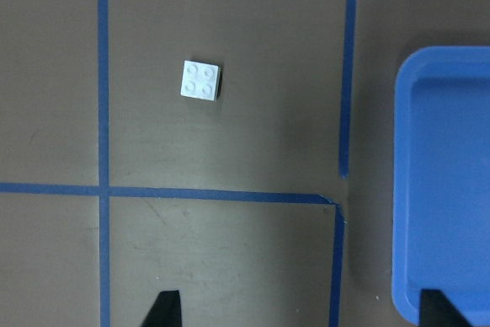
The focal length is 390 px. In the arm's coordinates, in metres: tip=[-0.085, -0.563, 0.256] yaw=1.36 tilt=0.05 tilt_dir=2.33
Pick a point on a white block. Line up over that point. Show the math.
White block: at (200, 77)
Where the gripper would land: (279, 193)
Error right in the image: about -0.073 m
Error up in the image: about 0.116 m
Image right, in the arm's axes = (cos(yaw), sin(yaw)) = (cos(1.36), sin(1.36)) = (0.209, 0.978)
Image up, in the arm's axes = (-sin(yaw), cos(yaw)) = (-0.978, 0.209)
Move = error right * image right + error up * image up = -0.073 * (0.209, 0.978) + 0.116 * (-0.978, 0.209) = (-0.129, -0.047) m
New position = tip + move = (-0.085, -0.563) + (-0.129, -0.047) = (-0.214, -0.610) m
Length of the move = sqrt((-0.129)^2 + (-0.047)^2) = 0.137 m
Lined up before moving (within 0.02 m)? 0.137 >= 0.02, so no
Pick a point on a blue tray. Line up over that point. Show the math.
Blue tray: at (466, 223)
Where the gripper would land: (279, 193)
Error right in the image: about 0.195 m
Error up in the image: about -0.036 m
Image right, in the arm's axes = (cos(yaw), sin(yaw)) = (cos(1.36), sin(1.36)) = (0.209, 0.978)
Image up, in the arm's axes = (-sin(yaw), cos(yaw)) = (-0.978, 0.209)
Move = error right * image right + error up * image up = 0.195 * (0.209, 0.978) + (-0.036) * (-0.978, 0.209) = (0.076, 0.183) m
New position = tip + move = (-0.085, -0.563) + (0.076, 0.183) = (-0.009, -0.380) m
Length of the move = sqrt(0.076^2 + 0.183^2) = 0.198 m
Lined up before moving (within 0.02 m)? 0.198 >= 0.02, so no
